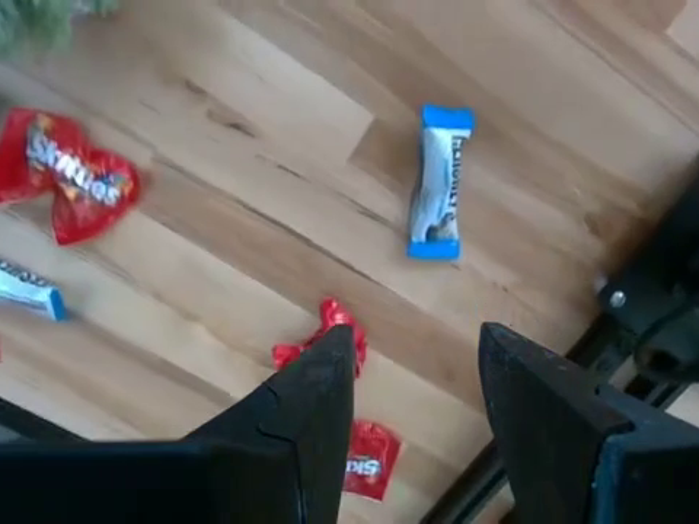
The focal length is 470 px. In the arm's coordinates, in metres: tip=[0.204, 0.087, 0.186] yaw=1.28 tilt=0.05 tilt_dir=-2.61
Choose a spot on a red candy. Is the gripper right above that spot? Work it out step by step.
Red candy: at (47, 160)
Where the gripper would land: (409, 192)
Error right in the image ≈ -0.207 m
Error up in the image ≈ 0.022 m
Image right, in the arm's axes = (cos(yaw), sin(yaw)) = (cos(1.28), sin(1.28)) = (0.287, 0.958)
Image up, in the arm's axes = (-sin(yaw), cos(yaw)) = (-0.958, 0.287)
Move = error right × image right + error up × image up = -0.207 × (0.287, 0.958) + 0.022 × (-0.958, 0.287) = (-0.080, -0.192) m
New position = tip + move = (0.204, 0.087) + (-0.080, -0.192) = (0.124, -0.105) m
Length of the move = √((-0.080)² + (-0.192)²) = 0.208 m
Lined up (within 0.02 m)? 0.208 ≥ 0.02, so no
